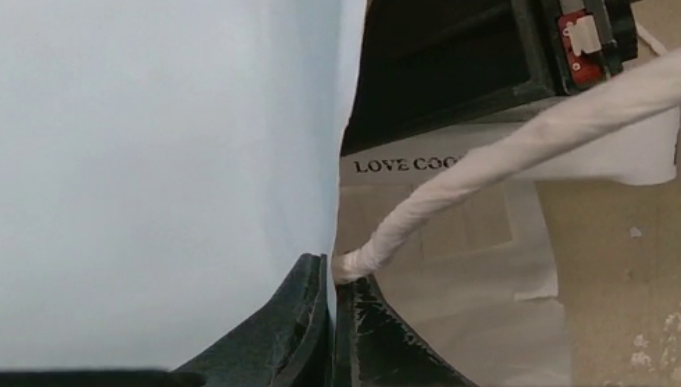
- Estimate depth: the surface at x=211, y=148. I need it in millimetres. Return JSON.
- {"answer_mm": 190}
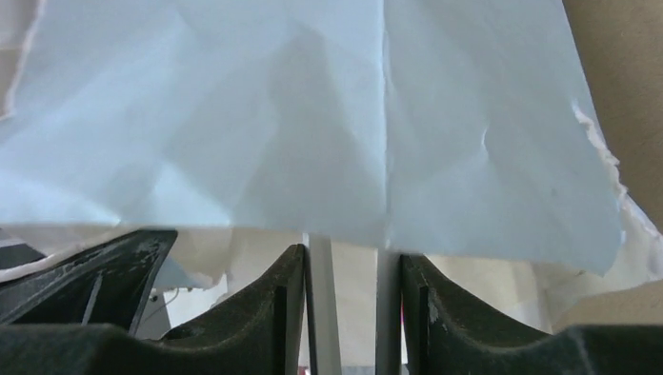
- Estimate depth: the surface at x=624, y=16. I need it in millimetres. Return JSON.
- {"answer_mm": 150}
